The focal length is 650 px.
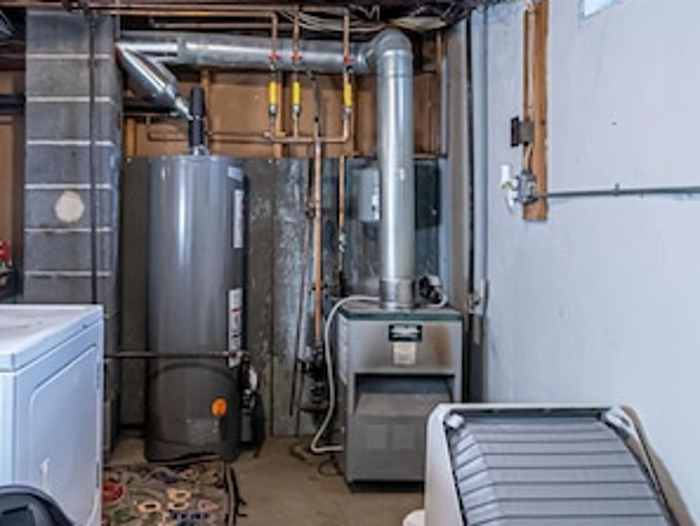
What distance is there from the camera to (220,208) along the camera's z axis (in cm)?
329

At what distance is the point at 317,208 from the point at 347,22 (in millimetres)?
1006

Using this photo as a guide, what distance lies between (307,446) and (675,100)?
8.26 ft

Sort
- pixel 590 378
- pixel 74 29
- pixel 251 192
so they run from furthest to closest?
pixel 251 192, pixel 74 29, pixel 590 378

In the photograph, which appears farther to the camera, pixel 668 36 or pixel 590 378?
pixel 590 378

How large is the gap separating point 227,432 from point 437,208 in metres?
1.67

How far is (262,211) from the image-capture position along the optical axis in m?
3.76

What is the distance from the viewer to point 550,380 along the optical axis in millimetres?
2670

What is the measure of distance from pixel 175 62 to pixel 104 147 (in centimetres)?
63

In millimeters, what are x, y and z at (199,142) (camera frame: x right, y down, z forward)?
(-817, -646, 3369)

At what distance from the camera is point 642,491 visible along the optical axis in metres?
1.97

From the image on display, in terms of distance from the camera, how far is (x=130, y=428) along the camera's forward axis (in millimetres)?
3630

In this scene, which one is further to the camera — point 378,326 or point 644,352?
point 378,326

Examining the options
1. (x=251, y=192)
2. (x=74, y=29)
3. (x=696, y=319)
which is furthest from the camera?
(x=251, y=192)

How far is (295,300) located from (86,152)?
1.46 m

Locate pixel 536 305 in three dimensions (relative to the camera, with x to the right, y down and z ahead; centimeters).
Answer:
(70, 15, 276)

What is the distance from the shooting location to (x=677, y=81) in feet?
6.35

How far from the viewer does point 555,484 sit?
1.95m

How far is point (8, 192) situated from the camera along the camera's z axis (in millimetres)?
3599

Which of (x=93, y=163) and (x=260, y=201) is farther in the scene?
(x=260, y=201)

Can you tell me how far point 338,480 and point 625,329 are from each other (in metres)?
1.60

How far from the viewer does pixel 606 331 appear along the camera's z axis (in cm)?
230

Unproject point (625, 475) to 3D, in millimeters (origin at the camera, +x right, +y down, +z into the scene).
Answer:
(721, 567, 2004)
